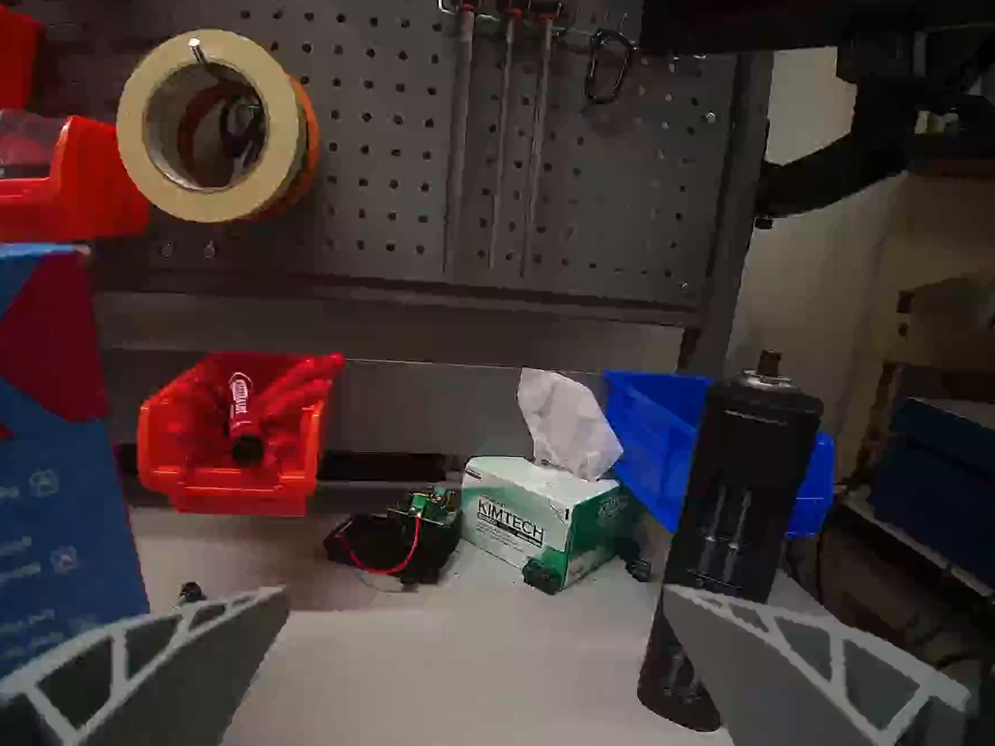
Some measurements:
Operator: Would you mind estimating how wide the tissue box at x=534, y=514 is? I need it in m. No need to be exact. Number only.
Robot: 0.14
